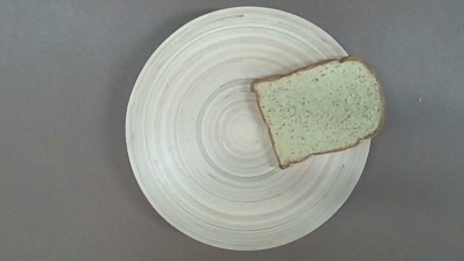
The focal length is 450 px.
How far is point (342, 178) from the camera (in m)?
0.567
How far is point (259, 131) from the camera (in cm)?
57.7
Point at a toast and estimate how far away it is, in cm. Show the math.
Position in the image: (322, 109)
Endpoints: (266, 125), (382, 90)
Size in the image = √((382 - 266)² + (125 - 90)²) = 121 px
Actual size ≈ 14.2 cm
Distance from the camera = focal length × actual size / size in the image = 450 × 14.2 / 121 = 52.8 cm
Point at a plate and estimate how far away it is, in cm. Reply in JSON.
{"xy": [195, 156], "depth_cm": 57.3}
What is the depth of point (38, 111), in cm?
56.2
